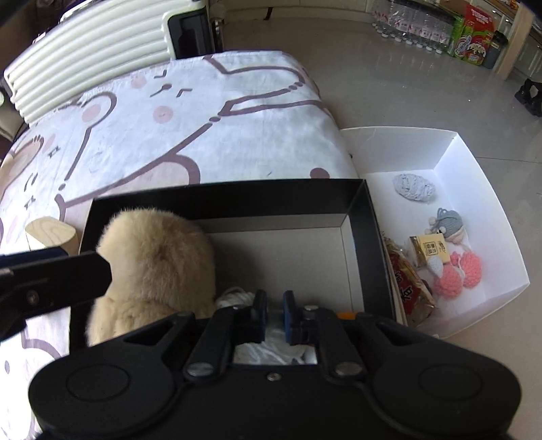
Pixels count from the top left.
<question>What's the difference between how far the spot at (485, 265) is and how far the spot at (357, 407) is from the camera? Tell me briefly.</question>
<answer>Around 29 centimetres deeper.</answer>
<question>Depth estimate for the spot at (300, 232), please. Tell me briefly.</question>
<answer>About 21 centimetres from the camera.</answer>
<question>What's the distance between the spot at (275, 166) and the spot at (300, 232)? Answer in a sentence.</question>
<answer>The distance is about 8 centimetres.</answer>
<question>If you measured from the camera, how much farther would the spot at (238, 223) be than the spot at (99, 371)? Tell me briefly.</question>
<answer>15 centimetres.</answer>
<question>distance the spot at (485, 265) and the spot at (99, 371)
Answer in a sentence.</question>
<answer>I get 51 centimetres.</answer>
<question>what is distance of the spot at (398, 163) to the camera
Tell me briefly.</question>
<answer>Depth: 42 centimetres.</answer>
